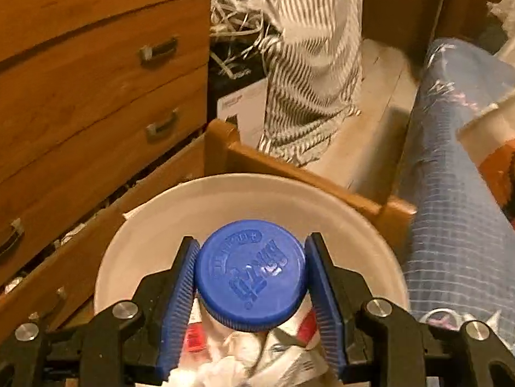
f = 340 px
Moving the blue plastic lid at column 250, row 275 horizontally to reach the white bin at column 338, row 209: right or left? right
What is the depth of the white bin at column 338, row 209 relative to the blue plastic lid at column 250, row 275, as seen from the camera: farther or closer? farther
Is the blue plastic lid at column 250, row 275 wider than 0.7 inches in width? yes
